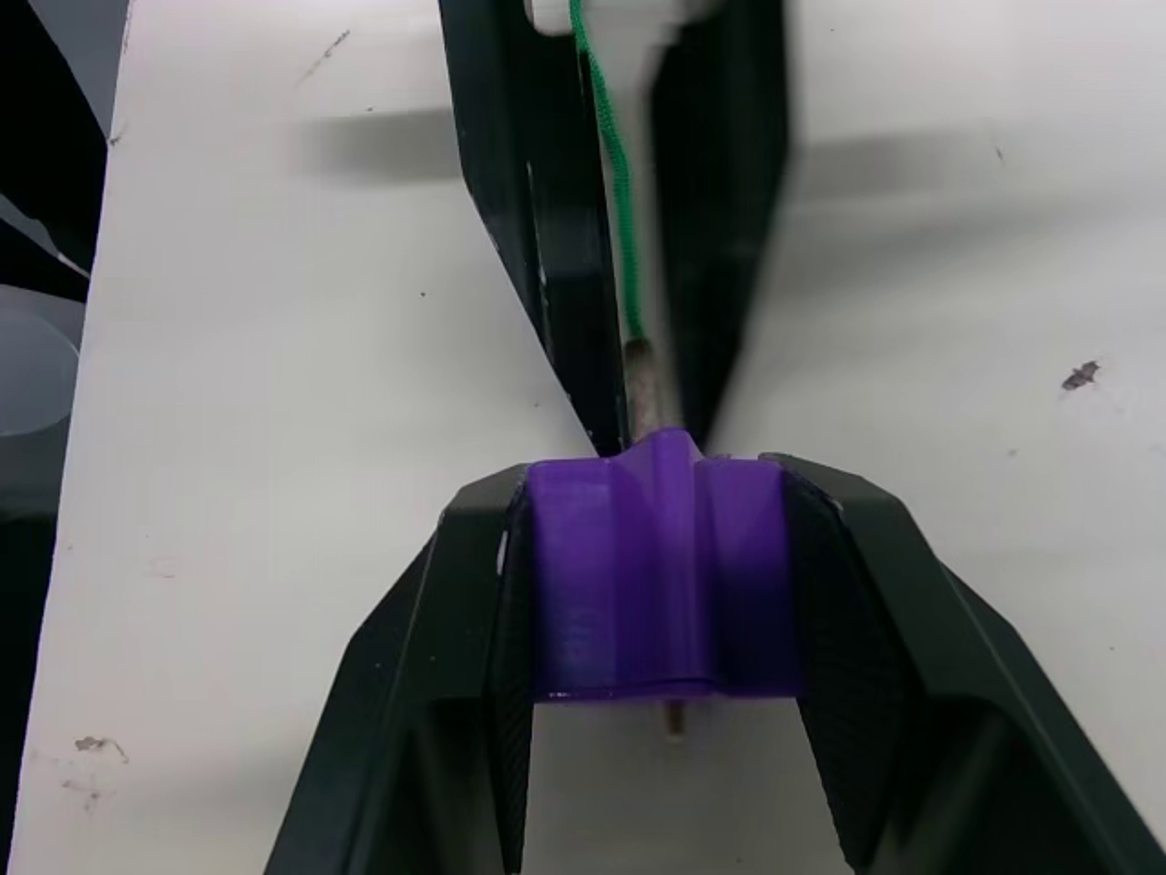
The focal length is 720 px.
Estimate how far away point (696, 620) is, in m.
0.076
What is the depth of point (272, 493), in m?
0.112
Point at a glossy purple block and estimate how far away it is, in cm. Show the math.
Location: (662, 556)
Edge pixels: (656, 433), (668, 697)
Size in pixels = sqrt((668 - 656)**2 + (697 - 433)**2) = 264 px
Actual size ~ 2.9 cm
Depth = focal length * actual size / size in pixels = 720 * 2.9 / 264 = 7.9 cm
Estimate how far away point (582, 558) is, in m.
0.082
